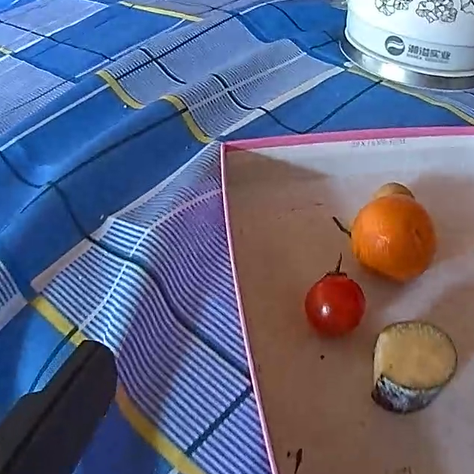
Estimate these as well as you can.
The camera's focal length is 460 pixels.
Input: If I pad the canvas so the small red tomato at x=333, y=303 ends up centred, which side needs the extra padding, right or left?
(a) right (b) left
Output: (a) right
Input: Scanning this image left to right, as in English, would you reach the small red tomato at x=333, y=303 before or after the centre?
(a) before (b) after
Output: (b) after
